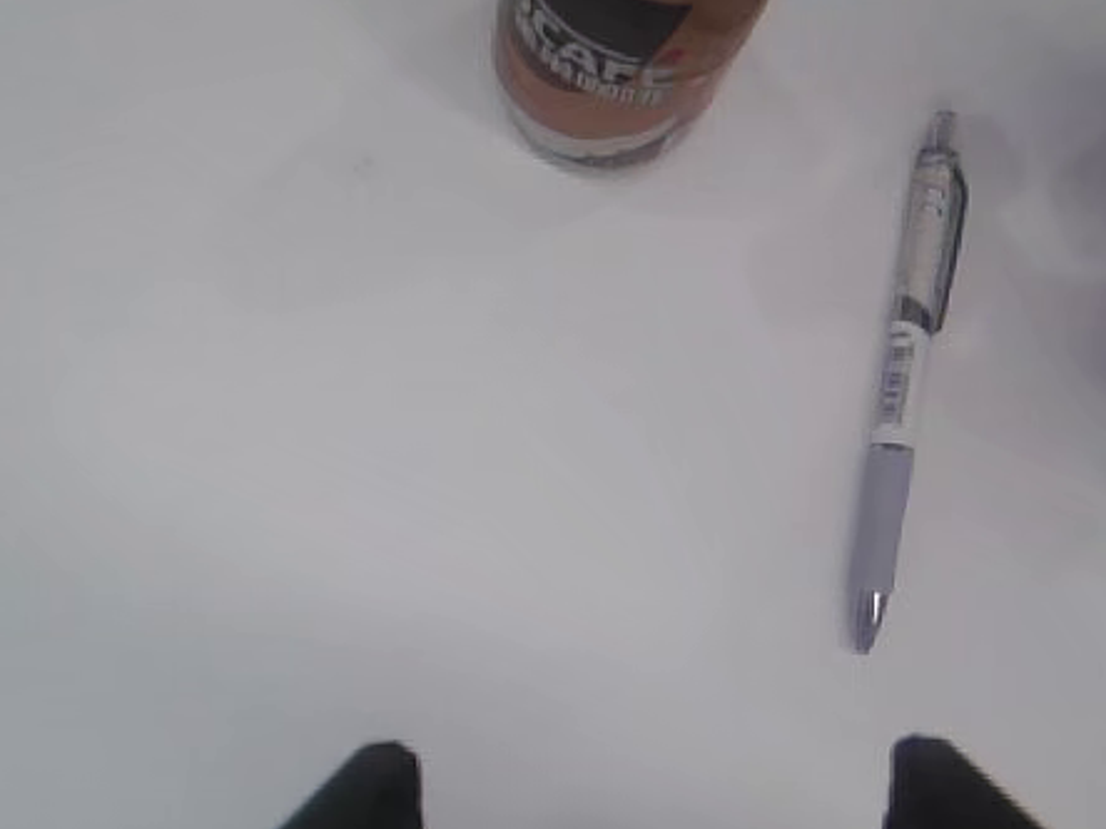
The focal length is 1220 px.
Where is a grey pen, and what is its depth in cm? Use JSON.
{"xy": [935, 212], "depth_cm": 31.9}
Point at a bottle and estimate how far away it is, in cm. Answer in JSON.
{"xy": [619, 43], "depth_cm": 23.8}
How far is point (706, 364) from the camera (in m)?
0.307
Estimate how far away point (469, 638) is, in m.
0.290
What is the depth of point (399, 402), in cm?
29.1
